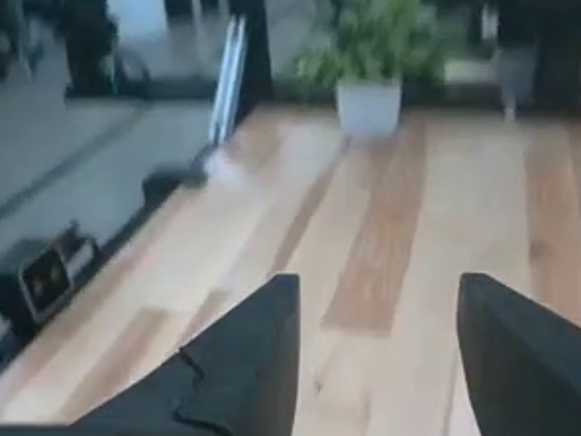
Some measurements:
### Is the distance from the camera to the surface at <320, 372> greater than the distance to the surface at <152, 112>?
No.

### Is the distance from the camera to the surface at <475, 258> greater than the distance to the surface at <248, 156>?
No.

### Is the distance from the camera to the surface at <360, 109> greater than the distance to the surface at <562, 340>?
Yes.

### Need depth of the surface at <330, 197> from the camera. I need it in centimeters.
58.0cm.

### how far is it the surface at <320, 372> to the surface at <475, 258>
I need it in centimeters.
16.1cm.

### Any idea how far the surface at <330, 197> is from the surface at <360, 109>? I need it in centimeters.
13.2cm.

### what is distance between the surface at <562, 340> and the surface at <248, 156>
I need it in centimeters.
60.7cm.

